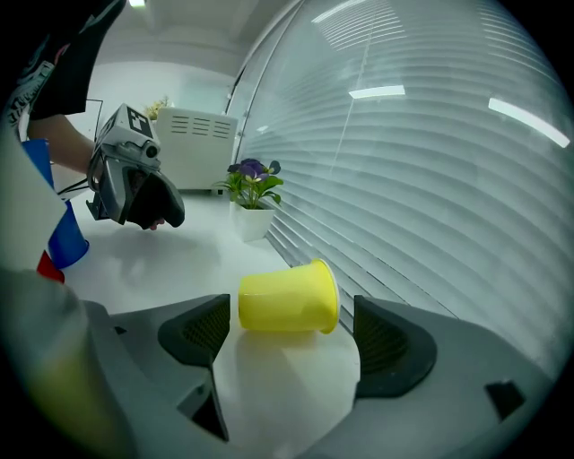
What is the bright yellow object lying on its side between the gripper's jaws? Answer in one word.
Cup
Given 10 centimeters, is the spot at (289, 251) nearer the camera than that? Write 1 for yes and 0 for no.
0
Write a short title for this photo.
Gripper reaching along a white tabletop
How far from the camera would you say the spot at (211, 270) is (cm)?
16.4 centimeters
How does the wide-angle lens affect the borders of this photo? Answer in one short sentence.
The corners are dark and rounded off.
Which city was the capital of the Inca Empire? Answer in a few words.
Cusco, in modern Peru
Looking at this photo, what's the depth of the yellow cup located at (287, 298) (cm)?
10.2 centimeters
